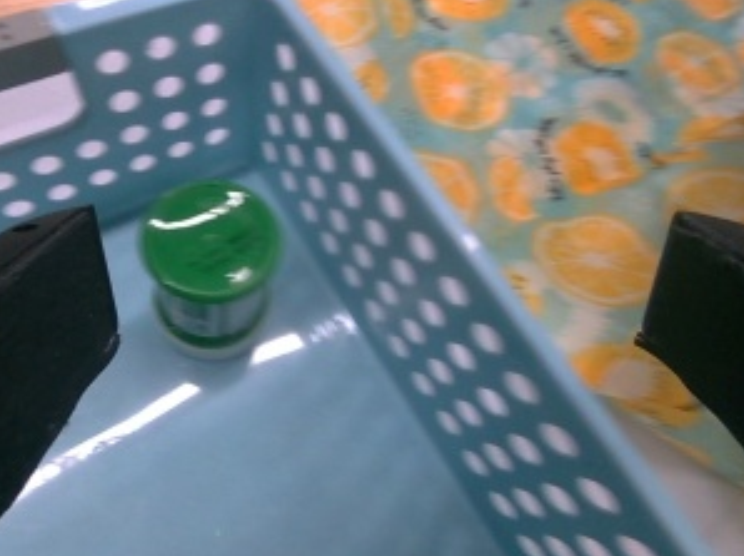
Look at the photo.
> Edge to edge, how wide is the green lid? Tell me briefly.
Approximately 3.7 centimetres.
